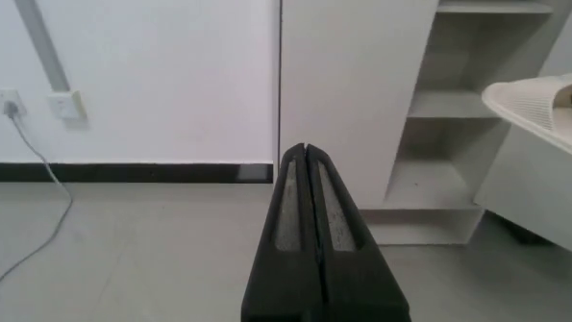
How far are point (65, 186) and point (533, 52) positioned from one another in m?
1.045

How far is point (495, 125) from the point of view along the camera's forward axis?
59.0 cm

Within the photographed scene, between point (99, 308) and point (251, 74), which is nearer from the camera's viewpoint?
point (99, 308)

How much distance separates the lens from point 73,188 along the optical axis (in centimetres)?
79.7

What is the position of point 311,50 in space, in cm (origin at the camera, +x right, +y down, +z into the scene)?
(3.6, -15.8, 45.4)

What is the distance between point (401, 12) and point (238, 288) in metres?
0.552

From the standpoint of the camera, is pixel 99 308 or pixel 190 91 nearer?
pixel 99 308

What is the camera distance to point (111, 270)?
24.68 inches

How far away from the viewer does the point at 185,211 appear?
75.9 centimetres

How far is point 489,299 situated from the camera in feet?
2.068

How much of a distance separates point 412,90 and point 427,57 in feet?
0.818

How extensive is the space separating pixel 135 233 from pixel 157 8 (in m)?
0.487

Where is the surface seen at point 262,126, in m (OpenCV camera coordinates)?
(-0.059, -0.084, 0.767)

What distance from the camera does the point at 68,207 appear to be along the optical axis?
0.749 meters

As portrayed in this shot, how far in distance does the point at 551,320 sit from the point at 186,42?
918 mm

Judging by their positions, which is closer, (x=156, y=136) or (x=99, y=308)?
(x=99, y=308)

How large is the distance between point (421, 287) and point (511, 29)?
0.514 m

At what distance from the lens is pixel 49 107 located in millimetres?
709

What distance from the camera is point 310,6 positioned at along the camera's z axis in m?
0.421

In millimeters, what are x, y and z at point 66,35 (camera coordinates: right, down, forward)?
(-455, -261, 638)

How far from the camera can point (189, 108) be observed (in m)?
0.733
